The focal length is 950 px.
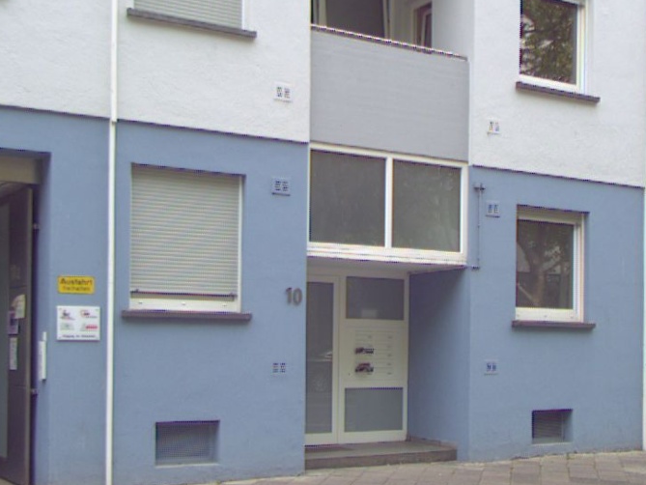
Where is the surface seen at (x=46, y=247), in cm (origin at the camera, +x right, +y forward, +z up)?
(-253, 865, -5)

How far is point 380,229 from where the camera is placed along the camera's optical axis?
35.2ft

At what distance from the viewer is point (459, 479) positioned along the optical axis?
9362 mm

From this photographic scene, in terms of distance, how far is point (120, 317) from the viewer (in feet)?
29.3

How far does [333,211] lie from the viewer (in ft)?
33.7

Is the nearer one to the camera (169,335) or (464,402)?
(169,335)

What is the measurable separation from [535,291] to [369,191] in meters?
4.09

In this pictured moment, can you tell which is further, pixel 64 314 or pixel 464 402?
pixel 464 402

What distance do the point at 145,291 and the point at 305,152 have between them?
93.8 inches

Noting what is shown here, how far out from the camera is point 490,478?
948 cm

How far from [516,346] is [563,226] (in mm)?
1881

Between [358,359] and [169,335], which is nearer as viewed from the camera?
[169,335]

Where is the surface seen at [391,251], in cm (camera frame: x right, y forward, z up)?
(76, 1082, -11)

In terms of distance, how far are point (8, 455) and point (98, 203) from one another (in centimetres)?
255

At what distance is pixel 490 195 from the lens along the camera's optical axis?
37.7ft

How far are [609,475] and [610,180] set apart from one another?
4.15m

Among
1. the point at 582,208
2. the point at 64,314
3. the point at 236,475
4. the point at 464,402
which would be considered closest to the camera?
the point at 64,314

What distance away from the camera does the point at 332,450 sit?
10.3 m

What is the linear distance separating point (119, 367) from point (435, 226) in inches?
175

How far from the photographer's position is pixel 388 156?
429 inches

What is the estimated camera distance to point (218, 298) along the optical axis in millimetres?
9652

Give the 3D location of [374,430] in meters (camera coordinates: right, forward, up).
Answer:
(0.63, 11.80, -2.27)

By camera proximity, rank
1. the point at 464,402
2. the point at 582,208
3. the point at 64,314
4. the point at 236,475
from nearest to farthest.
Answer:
the point at 64,314
the point at 236,475
the point at 464,402
the point at 582,208
